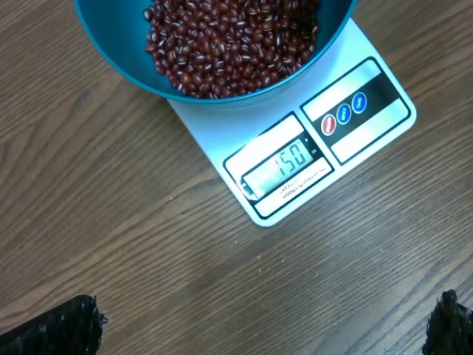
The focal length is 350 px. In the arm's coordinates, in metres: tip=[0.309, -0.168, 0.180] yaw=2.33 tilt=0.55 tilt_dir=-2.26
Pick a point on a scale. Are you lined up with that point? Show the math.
Scale: at (284, 143)
Spot straight below the gripper: (285, 255)
Offset right in the image ≈ -0.001 m
Offset up in the image ≈ 0.086 m
Image right, in the arm's axes = (cos(yaw), sin(yaw)) = (cos(2.33), sin(2.33)) = (-0.688, 0.725)
Image up, in the arm's axes = (-sin(yaw), cos(yaw)) = (-0.725, -0.688)
Move = offset right * image right + offset up * image up = -0.001 * (-0.688, 0.725) + 0.086 * (-0.725, -0.688) = (-0.062, -0.060) m
Target = tip + move = (0.309, -0.168) + (-0.062, -0.060) = (0.247, -0.228) m
Distance to move = sqrt((-0.062)^2 + (-0.060)^2) = 0.086 m
Lined up (within 0.02 m)? 0.086 >= 0.02, so no
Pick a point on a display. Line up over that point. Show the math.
Display: at (281, 166)
Spot straight below the gripper: (285, 255)
Offset right in the image ≈ -0.003 m
Offset up in the image ≈ 0.069 m
Image right, in the arm's axes = (cos(yaw), sin(yaw)) = (cos(2.33), sin(2.33)) = (-0.688, 0.725)
Image up, in the arm's axes = (-sin(yaw), cos(yaw)) = (-0.725, -0.688)
Move = offset right * image right + offset up * image up = -0.003 * (-0.688, 0.725) + 0.069 * (-0.725, -0.688) = (-0.048, -0.050) m
Target = tip + move = (0.309, -0.168) + (-0.048, -0.050) = (0.261, -0.218) m
Distance to move = sqrt((-0.048)^2 + (-0.050)^2) = 0.069 m
Lined up to begin with (within 0.02 m)? 0.069 >= 0.02, so no
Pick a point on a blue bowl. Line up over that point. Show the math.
Blue bowl: at (115, 25)
Spot straight below the gripper: (285, 255)
Offset right in the image ≈ -0.110 m
Offset up in the image ≈ 0.153 m
Image right, in the arm's axes = (cos(yaw), sin(yaw)) = (cos(2.33), sin(2.33)) = (-0.688, 0.725)
Image up, in the arm's axes = (-sin(yaw), cos(yaw)) = (-0.725, -0.688)
Move = offset right * image right + offset up * image up = -0.110 * (-0.688, 0.725) + 0.153 * (-0.725, -0.688) = (-0.035, -0.185) m
Target = tip + move = (0.309, -0.168) + (-0.035, -0.185) = (0.274, -0.353) m
Distance to move = sqrt((-0.035)^2 + (-0.185)^2) = 0.188 m
Lined up to begin with (within 0.02 m)? 0.188 >= 0.02, so no
